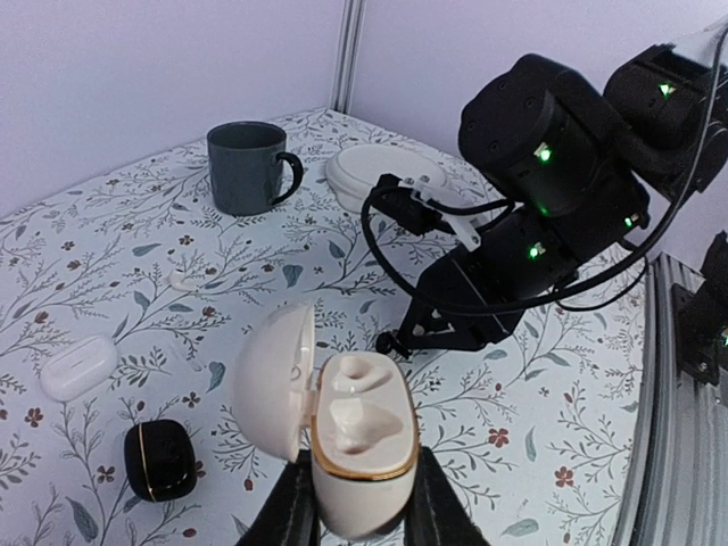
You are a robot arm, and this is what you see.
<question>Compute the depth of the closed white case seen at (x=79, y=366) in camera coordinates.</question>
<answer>221mm</answer>
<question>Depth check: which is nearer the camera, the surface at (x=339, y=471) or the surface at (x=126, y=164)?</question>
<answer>The surface at (x=339, y=471)</answer>
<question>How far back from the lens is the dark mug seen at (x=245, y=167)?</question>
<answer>385mm</answer>
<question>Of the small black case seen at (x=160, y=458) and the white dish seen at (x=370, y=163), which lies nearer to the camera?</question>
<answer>The small black case</answer>
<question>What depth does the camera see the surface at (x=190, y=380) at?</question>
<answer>260mm</answer>
